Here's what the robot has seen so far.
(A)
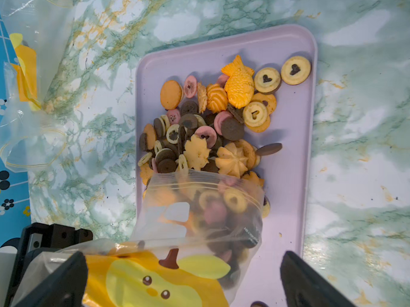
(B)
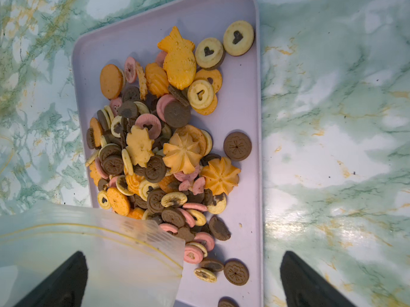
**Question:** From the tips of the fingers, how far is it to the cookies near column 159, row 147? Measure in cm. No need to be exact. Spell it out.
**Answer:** sixteen centimetres

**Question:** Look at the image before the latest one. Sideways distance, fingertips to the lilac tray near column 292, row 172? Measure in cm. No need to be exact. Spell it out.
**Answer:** right: fourteen centimetres

